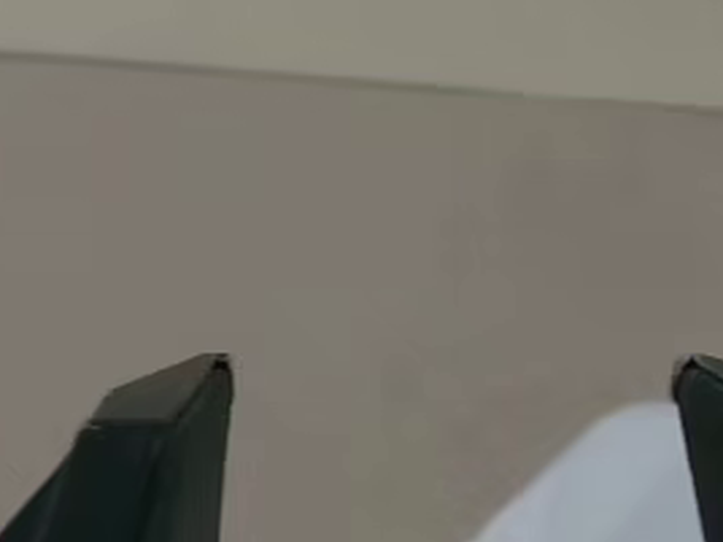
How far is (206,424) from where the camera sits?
88 millimetres

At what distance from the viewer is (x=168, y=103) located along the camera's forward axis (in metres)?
0.310

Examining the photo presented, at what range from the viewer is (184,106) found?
30.8 cm

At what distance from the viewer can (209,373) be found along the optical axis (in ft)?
0.306

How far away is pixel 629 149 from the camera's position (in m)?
0.294

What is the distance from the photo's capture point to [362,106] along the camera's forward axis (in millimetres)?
310

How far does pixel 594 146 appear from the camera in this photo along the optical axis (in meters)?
0.295

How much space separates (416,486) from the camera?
0.200 m
